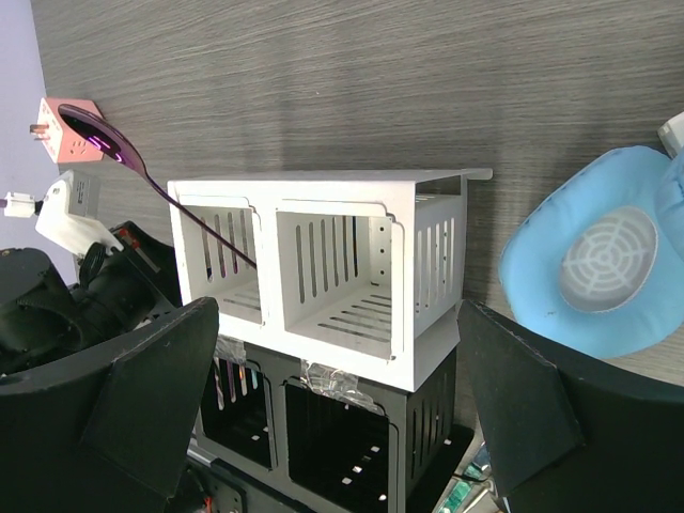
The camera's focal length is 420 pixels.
### How much distance separates the camera from the surface at (176, 352)? Report lengths in cm. Digits only.
11.3

### Can you tell how far the surface at (476, 210) is from the camera? Report lengths in cm. Digits only.
30.7

### Estimate how far from the lens the surface at (264, 261) is. Report lengths in cm. Digits only.
25.5

### How far is the surface at (145, 460) from where the picture was taken? Report lengths in cm. Digits only.
9.6

### What is the true 3D distance from the surface at (482, 453) to the surface at (264, 261)? Report lengths in cm. Digits only.
24.2

